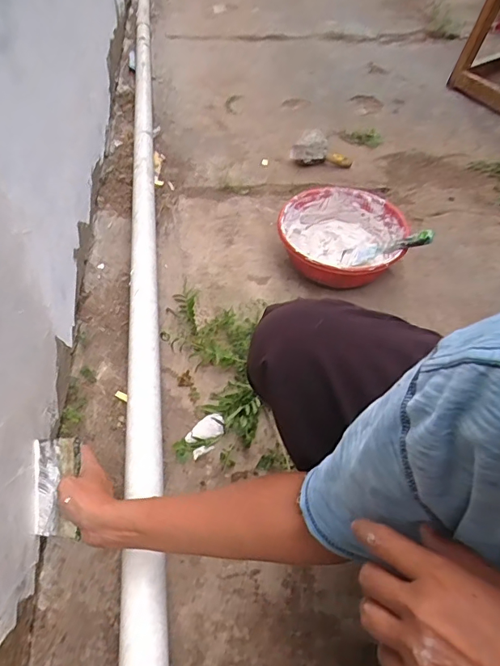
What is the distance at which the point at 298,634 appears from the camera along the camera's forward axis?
592 millimetres

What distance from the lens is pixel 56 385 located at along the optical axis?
725 mm

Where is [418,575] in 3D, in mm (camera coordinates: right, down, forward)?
(88, 126, 245)

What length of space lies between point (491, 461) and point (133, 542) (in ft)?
1.238

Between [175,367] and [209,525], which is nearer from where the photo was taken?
[209,525]

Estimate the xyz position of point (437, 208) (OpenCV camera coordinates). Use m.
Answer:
(0.461, -0.305, 1.160)

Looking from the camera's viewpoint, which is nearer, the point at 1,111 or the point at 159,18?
the point at 1,111

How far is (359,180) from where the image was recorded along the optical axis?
1218mm

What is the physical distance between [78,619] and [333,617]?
32.1 centimetres

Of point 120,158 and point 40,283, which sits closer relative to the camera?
point 40,283

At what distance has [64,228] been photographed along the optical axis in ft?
2.695

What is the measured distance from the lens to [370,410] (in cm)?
31.9

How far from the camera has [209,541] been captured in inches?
17.32

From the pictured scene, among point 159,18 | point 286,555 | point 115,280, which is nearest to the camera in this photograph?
point 286,555

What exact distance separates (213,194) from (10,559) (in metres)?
0.889

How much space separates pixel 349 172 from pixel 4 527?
1.109m

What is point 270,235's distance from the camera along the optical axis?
42.67 inches

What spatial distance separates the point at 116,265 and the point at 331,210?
48.8 cm

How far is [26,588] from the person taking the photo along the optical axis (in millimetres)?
560

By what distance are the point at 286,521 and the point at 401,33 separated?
2018 millimetres

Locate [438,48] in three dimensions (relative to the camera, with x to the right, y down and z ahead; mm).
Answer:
(684, -1037, 1714)

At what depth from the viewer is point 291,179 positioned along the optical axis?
49.01 inches

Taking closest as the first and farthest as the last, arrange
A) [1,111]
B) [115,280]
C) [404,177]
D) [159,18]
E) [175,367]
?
[1,111], [175,367], [115,280], [404,177], [159,18]
